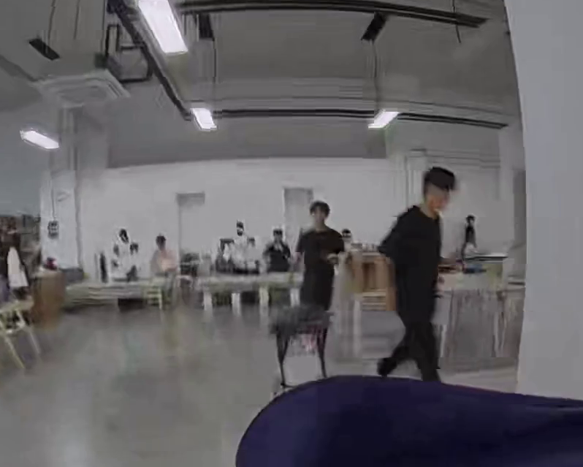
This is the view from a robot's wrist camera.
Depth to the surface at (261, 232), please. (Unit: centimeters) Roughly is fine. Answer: 695 cm
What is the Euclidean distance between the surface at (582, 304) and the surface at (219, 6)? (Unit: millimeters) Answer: 4317 mm
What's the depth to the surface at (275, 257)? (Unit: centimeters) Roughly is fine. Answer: 692 cm
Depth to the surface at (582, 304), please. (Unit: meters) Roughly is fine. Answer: 0.89 m
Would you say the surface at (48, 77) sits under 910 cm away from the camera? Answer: Yep
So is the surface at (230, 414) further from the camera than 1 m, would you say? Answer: Yep
